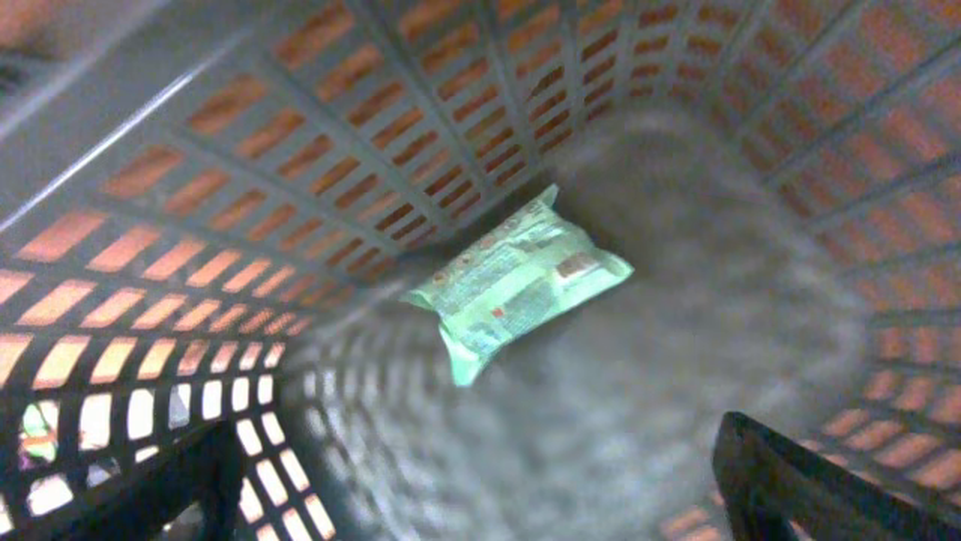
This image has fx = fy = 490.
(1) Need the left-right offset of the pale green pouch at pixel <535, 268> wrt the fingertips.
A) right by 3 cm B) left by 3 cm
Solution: A
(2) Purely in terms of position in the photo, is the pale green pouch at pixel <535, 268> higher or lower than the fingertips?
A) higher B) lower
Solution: A
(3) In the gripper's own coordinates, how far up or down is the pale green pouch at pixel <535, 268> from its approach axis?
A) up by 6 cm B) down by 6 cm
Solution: B
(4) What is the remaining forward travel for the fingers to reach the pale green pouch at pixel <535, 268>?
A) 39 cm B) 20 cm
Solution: B
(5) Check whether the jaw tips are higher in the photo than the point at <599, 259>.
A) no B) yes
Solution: A
